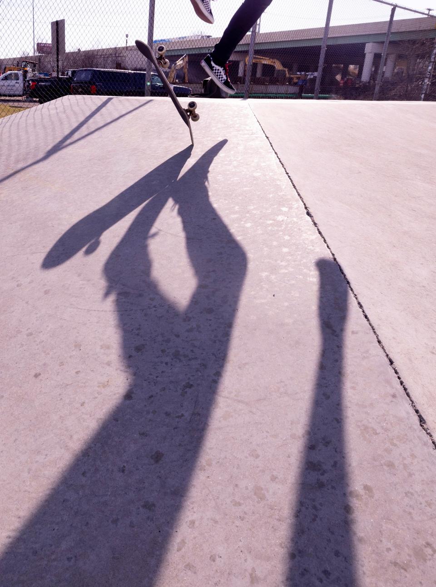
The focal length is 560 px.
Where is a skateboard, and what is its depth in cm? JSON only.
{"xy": [165, 63], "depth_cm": 362.3}
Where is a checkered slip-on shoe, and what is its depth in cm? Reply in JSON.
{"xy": [218, 74], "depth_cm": 351.5}
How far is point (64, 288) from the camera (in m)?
2.448
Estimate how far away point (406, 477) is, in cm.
204.5
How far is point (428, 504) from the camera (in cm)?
201.8
